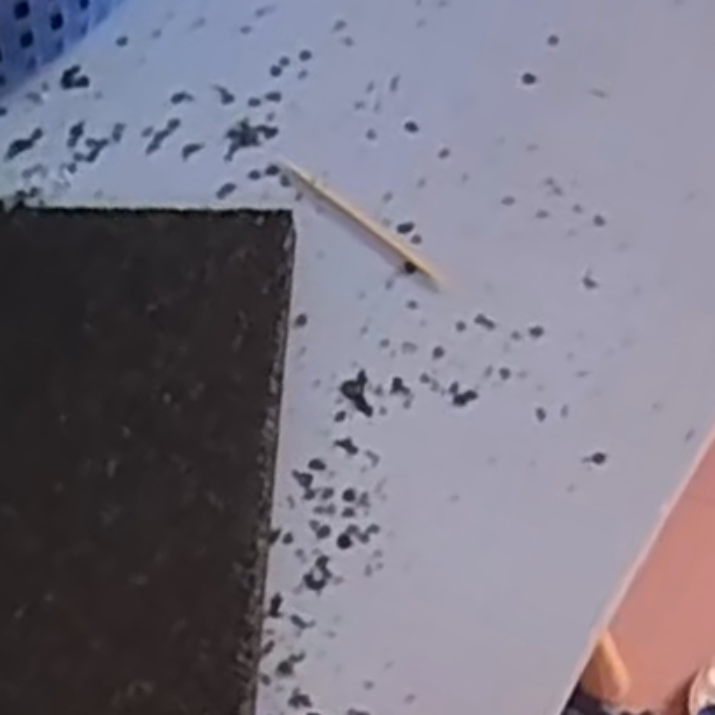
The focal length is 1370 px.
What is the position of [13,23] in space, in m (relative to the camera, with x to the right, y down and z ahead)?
(-0.087, -0.084, 0.348)

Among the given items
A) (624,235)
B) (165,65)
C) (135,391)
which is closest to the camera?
(135,391)

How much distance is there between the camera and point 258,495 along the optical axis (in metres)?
0.30

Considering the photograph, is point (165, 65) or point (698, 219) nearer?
point (698, 219)

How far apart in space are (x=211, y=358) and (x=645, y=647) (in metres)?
0.80

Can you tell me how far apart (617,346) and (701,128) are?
77 millimetres

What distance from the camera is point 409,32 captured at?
39.6cm

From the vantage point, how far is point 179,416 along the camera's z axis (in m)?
0.31

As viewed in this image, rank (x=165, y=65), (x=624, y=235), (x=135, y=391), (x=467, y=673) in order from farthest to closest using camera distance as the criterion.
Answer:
1. (x=165, y=65)
2. (x=624, y=235)
3. (x=135, y=391)
4. (x=467, y=673)

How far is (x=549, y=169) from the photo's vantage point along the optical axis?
0.36 m

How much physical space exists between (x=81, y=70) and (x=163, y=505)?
0.15 meters

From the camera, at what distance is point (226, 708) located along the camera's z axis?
0.883 ft

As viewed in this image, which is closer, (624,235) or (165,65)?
(624,235)

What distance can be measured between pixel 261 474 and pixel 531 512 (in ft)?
0.20

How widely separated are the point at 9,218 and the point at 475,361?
124mm

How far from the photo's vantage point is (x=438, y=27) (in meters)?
0.40

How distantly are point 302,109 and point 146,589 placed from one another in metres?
0.15

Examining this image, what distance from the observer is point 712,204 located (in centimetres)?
35.7

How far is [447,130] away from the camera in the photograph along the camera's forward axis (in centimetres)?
37.3

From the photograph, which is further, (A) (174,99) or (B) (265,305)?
(A) (174,99)

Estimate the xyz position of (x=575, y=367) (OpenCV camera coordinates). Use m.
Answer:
(0.053, 0.002, 0.330)

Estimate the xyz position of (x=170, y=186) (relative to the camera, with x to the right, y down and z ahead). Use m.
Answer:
(-0.050, -0.045, 0.365)

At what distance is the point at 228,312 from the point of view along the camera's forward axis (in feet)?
1.07
